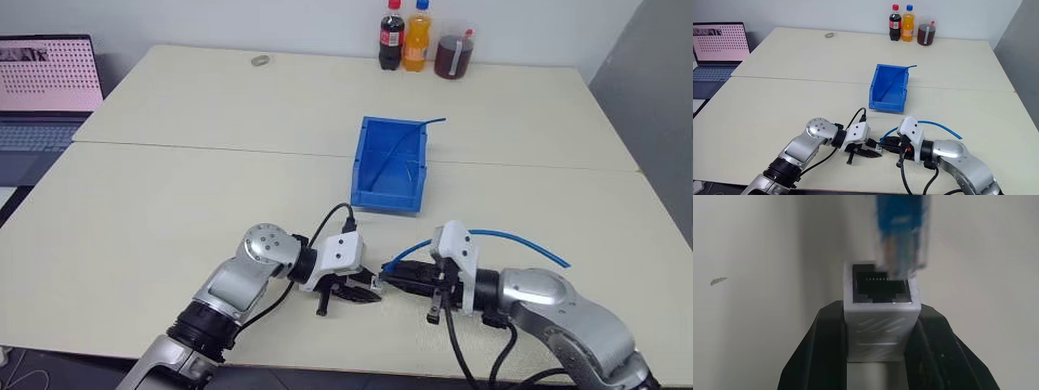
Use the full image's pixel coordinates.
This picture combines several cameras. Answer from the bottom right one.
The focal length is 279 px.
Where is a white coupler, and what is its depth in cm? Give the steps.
Pixel: (880, 304)
Opposite edges: (844, 312), (921, 310)
Apparent span = sqrt((921 - 844)**2 + (312 - 310)**2) = 77 px
Real span ~ 2.0 cm
Distance = focal length * real span / apparent span = 279 * 2.0 / 77 = 7.2 cm
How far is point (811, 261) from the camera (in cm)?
12.2
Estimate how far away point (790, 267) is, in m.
0.120
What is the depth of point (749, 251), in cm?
12.4
